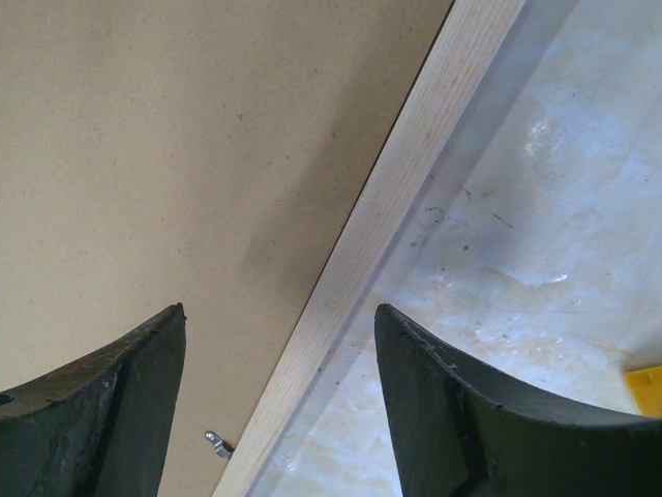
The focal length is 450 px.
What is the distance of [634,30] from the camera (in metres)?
0.126

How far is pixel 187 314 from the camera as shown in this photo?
19.6 centimetres

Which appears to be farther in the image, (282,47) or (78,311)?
(78,311)

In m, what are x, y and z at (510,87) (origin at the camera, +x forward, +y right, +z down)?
(0.138, 0.053, -0.048)

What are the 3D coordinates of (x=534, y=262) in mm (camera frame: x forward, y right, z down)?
(158, 69, 5)

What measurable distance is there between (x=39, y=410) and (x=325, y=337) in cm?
13.5

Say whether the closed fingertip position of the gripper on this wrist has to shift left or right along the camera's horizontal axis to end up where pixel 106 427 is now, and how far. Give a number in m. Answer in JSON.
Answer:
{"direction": "left", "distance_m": 0.024}

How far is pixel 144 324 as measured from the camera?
115mm

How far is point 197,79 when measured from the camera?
152mm

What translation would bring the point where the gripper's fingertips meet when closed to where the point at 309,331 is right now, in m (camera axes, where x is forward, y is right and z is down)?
(0.042, 0.008, 0.014)

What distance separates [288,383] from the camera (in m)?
0.206

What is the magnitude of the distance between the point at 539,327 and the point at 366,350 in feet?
0.216

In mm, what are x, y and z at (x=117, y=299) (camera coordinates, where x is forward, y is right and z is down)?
(202, -101, 24)

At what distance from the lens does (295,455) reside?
228 mm

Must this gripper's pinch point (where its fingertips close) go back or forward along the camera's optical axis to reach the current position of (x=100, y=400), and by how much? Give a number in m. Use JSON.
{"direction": "back", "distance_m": 0.072}

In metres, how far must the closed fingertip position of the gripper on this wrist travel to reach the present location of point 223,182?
0.056

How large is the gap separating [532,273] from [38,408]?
0.490 feet

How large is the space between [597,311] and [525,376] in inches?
1.43

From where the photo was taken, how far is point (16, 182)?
188mm

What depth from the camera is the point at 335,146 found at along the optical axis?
6.05 inches

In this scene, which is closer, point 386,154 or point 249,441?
point 386,154

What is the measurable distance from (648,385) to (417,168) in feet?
0.349

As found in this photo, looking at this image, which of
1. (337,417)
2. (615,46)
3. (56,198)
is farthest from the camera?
(337,417)

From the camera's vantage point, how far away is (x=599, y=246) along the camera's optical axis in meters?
0.151

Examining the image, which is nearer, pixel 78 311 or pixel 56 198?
pixel 56 198

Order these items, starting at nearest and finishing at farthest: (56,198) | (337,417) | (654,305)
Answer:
(654,305), (56,198), (337,417)

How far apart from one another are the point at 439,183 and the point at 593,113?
47 millimetres
